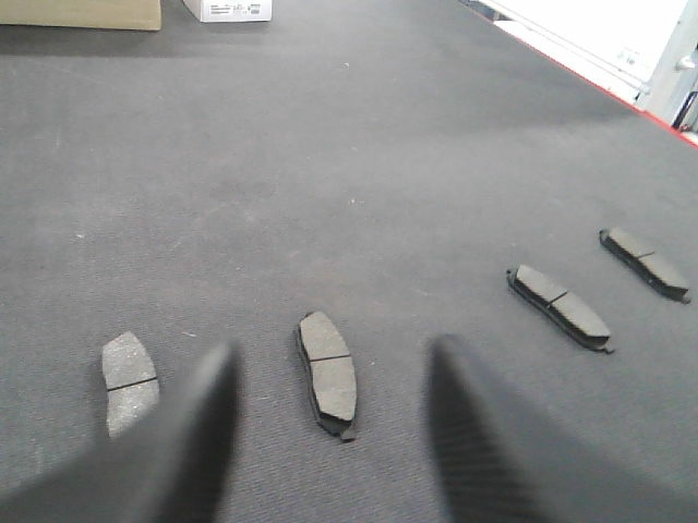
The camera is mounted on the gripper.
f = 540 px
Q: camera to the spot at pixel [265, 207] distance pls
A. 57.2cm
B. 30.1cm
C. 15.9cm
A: A
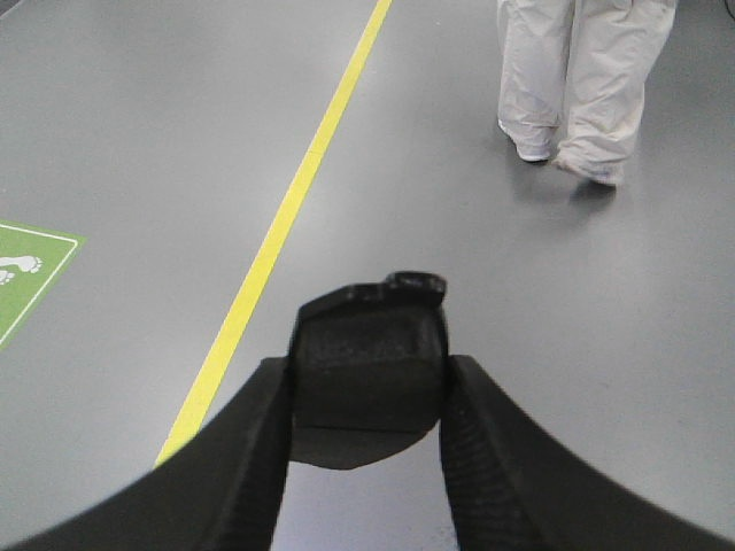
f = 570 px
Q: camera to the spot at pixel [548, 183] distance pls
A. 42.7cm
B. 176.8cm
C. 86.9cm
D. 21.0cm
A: B
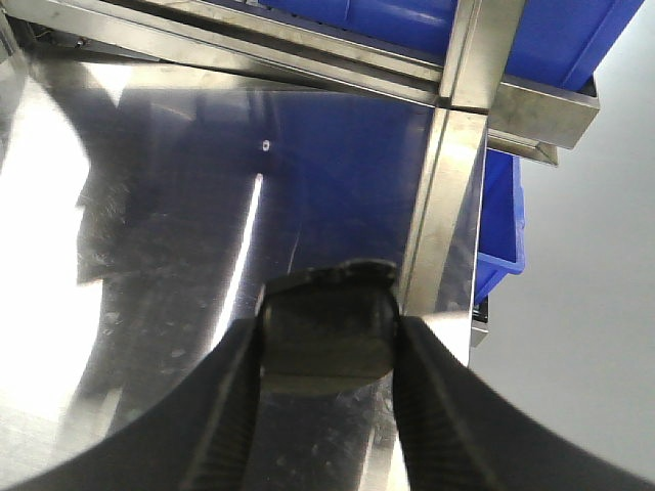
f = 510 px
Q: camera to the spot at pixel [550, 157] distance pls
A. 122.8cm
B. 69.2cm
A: B
